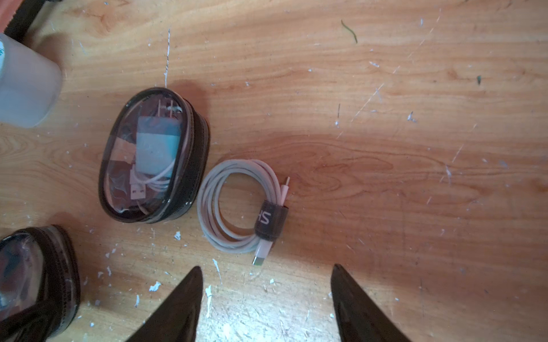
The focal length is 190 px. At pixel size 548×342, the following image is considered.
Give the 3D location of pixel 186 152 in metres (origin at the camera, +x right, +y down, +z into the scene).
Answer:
(-0.065, -0.011, 0.153)

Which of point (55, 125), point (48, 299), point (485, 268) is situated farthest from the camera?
point (55, 125)

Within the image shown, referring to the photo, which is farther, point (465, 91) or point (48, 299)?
point (48, 299)

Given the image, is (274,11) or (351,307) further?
(274,11)

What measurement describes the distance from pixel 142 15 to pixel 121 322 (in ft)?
1.035

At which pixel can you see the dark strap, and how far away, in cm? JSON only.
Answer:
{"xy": [268, 218], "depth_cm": 13.5}

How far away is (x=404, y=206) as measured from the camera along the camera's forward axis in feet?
0.438

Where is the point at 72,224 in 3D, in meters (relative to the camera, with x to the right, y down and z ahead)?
(-0.209, 0.058, 0.205)

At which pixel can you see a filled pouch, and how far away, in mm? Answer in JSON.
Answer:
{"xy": [154, 153], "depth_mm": 158}

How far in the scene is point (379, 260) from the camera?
0.131m

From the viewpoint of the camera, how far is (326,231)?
0.470 ft

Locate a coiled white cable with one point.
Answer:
[208,204]

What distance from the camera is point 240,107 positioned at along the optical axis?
181 millimetres

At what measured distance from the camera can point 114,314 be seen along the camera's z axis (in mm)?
173

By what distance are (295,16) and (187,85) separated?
0.125m

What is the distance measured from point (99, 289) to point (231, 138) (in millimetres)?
183

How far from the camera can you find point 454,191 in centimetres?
12.8

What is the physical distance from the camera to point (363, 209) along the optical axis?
14.0 cm

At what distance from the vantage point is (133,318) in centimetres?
16.7

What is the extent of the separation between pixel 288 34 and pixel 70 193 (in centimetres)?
28.2

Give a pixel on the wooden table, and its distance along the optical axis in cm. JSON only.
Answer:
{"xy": [414, 147], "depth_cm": 13.9}
